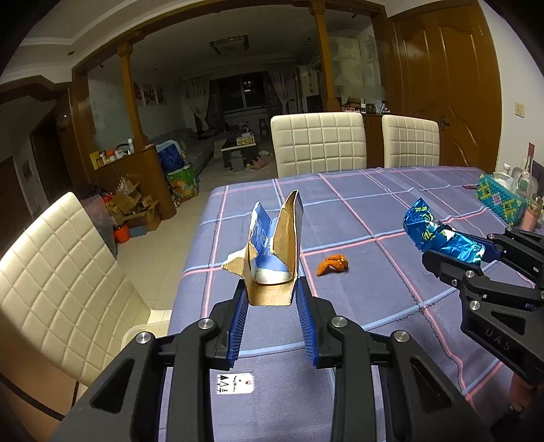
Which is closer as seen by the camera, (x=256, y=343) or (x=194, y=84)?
(x=256, y=343)

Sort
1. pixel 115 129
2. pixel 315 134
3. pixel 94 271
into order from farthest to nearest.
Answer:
1. pixel 115 129
2. pixel 315 134
3. pixel 94 271

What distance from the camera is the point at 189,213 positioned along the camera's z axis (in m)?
2.302

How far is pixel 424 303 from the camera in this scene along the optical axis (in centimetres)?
23.2

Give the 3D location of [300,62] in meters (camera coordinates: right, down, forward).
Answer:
(0.715, -4.206, 3.917)

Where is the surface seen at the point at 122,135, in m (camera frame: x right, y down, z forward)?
(-1.849, -1.178, 1.891)

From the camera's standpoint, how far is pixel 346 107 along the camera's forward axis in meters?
2.033

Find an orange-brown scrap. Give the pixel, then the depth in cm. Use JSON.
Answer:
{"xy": [332, 265], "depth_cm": 31.2}

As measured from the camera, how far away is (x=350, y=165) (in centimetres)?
81.9

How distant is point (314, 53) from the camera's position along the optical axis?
3.058m

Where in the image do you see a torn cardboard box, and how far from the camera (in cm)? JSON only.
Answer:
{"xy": [272, 252], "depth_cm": 11.7}

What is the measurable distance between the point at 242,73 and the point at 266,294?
6.243 meters

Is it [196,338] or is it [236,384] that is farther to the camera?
[236,384]

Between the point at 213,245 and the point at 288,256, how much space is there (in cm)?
32.3

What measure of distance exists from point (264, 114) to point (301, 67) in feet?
6.298

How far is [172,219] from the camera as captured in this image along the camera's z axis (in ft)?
7.346

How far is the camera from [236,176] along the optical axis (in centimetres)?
310.3

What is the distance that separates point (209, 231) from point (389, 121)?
0.854 meters

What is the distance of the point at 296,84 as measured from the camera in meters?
4.454
